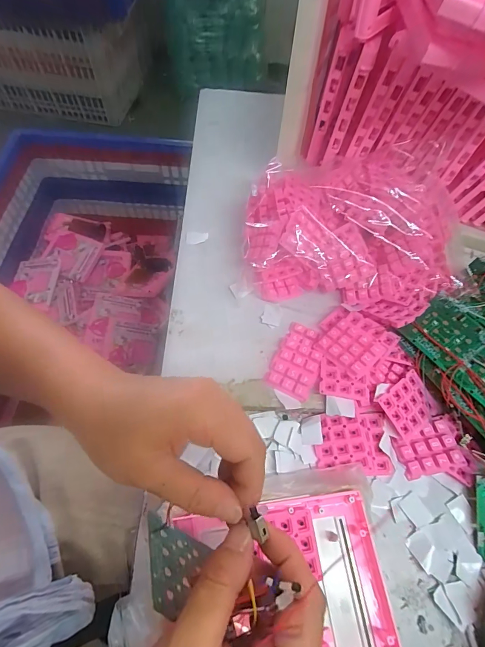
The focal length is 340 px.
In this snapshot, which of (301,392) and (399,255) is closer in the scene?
(301,392)

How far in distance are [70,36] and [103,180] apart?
70.2 cm

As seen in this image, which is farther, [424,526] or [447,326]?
[447,326]

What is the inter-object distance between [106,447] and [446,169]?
1.604ft

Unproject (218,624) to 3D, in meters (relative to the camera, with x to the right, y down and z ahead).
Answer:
(-0.011, 0.139, 0.158)

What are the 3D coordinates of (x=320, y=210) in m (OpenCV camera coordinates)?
(0.097, -0.140, 0.425)

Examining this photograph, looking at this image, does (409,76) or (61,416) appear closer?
(61,416)

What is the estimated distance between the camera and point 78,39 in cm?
128.4

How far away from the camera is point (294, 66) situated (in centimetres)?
39.0

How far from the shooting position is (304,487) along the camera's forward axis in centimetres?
30.5

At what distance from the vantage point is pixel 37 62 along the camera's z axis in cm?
143.2

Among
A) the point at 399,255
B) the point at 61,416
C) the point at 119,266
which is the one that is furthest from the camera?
the point at 119,266

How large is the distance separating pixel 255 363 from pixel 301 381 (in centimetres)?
5.4

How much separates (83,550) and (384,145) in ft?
1.882

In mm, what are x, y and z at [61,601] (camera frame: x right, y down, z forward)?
(-124, 190, 233)

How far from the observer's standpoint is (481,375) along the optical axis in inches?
13.72

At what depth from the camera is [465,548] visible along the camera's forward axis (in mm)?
315

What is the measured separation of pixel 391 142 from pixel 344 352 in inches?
11.10

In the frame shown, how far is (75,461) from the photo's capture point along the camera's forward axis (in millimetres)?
374

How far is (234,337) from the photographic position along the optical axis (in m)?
0.398

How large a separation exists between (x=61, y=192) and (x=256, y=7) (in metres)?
1.276

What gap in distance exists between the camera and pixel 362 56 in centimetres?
36.8

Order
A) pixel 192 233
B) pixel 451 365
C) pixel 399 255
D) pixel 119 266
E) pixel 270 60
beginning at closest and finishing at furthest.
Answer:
pixel 451 365
pixel 399 255
pixel 192 233
pixel 119 266
pixel 270 60
